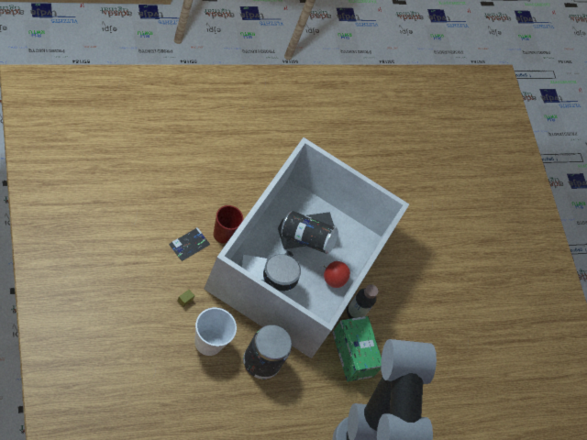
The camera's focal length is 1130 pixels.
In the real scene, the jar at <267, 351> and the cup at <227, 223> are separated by 38 cm, point to point.
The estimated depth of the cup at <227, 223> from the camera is 272 cm.
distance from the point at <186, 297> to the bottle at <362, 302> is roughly 41 cm
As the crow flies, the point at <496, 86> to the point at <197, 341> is 120 cm.
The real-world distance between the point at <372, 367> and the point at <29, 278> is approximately 80 cm.
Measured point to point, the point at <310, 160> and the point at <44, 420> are 88 cm apart.
